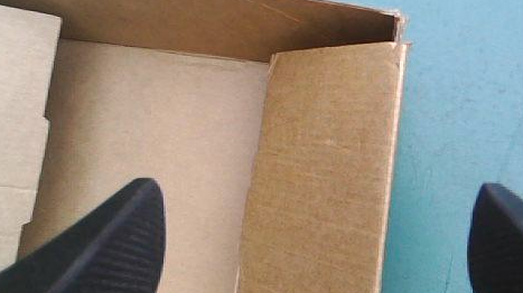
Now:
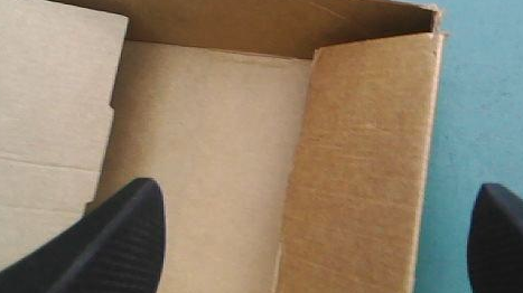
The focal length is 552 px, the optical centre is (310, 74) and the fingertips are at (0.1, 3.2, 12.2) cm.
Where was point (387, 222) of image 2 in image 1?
[349, 249]
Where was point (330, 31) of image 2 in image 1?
[287, 35]
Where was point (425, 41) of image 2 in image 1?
[387, 51]
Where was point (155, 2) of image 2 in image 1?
[90, 1]
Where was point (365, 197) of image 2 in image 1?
[326, 220]
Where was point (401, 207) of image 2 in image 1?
[364, 233]
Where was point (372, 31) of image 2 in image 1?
[331, 37]
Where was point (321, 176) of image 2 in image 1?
[280, 194]
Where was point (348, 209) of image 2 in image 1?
[309, 232]
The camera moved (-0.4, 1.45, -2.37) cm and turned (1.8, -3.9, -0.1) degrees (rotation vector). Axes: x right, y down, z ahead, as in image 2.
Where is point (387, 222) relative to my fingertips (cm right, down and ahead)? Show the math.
Match in image 1: (349, 249)
Lens distortion: small
Corrected for the turn = (349, 249) rotated by (-1.8, 3.9, 0.1) degrees = (387, 270)
Shift in y = 270 − 222 = 48 px
Pixels from centre = 270 − 74 = 196 px
Depth = (focal length × move down − pixels from centre × move ahead) ÷ shift = (552 × 1.45 − 196 × (-2.37)) ÷ 48 = (800.4 − (-464.52)) ÷ 48 = 1264.92 ÷ 48 = 26.4 cm
Right of the camera = (x − centre x) × depth ÷ focal length = (387 − 310) × 26.4 ÷ 552 = 3.7 cm
Down from the camera = (y − centre y) × depth ÷ focal length = (222 − 74) × 26.4 ÷ 552 = 7.1 cm
Offset = (right, down, depth) − fingertips = (3.7, 7.1, 26.4) − (0.1, 3.2, 12.2) = (3.6, 3.9, 14.2) cm
If I closed now, would that point be between the fingertips? no
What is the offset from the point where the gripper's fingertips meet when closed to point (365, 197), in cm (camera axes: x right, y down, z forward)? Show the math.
Match in image 1: (326, 220)
Lens distortion: small
Corrected for the turn = (326, 220) rotated by (-1.8, 3.9, 0.1) degrees = (364, 239)
Shift in y = 239 − 197 = 42 px
Pixels from centre = 239 − 74 = 165 px
Depth = (focal length × move down − pixels from centre × move ahead) ÷ shift = (552 × 1.45 − 165 × (-2.37)) ÷ 42 = (800.4 − (-391.05)) ÷ 42 = 1191.45 ÷ 42 = 28.4 cm
Right of the camera = (x − centre x) × depth ÷ focal length = (365 − 310) × 28.4 ÷ 552 = 2.8 cm
Down from the camera = (y − centre y) × depth ÷ focal length = (197 − 74) × 28.4 ÷ 552 = 6.3 cm
Offset = (right, down, depth) − fingertips = (2.8, 6.3, 28.4) − (0.1, 3.2, 12.2) = (2.7, 3.1, 16.2) cm
If I closed now, would that point be between the fingertips? no
